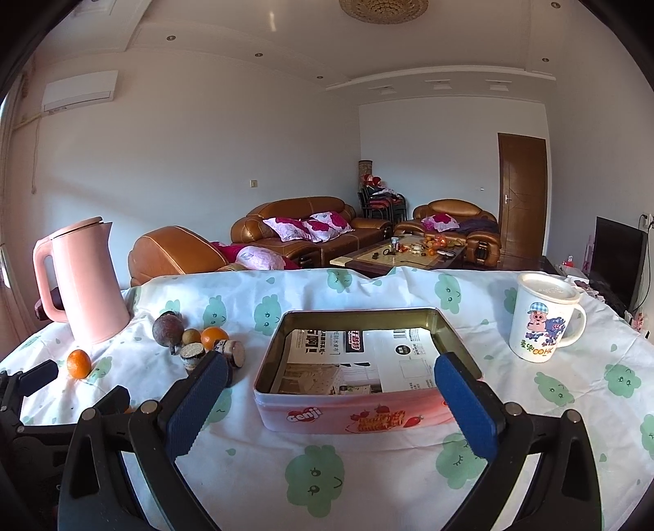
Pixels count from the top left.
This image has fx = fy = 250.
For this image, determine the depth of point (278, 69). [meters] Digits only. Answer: 2.54
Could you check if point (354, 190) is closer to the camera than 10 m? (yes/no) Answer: yes
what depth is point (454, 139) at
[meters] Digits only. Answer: 3.44
